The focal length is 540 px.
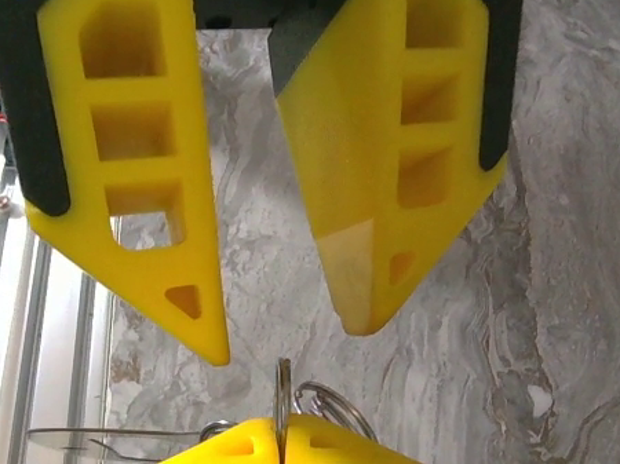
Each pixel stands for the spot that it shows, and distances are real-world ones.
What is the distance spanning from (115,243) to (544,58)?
0.571 metres

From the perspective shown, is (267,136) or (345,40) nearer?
(345,40)

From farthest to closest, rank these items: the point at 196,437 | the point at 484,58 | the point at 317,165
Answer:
the point at 196,437, the point at 317,165, the point at 484,58

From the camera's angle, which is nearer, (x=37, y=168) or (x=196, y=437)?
(x=37, y=168)

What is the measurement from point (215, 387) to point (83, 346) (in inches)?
3.38

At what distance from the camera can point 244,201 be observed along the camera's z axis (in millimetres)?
395

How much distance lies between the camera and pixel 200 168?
77mm

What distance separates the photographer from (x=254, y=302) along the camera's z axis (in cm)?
36.3

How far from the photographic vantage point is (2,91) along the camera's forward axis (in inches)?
2.61

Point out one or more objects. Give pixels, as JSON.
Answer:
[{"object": "keyring", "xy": [284, 390]}]

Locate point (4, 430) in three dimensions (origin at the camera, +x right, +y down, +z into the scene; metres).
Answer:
(-0.174, 0.113, 0.291)

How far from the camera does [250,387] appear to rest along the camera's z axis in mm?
337

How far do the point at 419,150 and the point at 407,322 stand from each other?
12.15 inches

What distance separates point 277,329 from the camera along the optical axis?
0.358m

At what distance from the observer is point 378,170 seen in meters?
0.088

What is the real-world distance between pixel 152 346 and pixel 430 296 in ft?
0.656

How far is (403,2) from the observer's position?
0.082m

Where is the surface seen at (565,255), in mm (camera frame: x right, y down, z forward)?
(206, 19, 447)
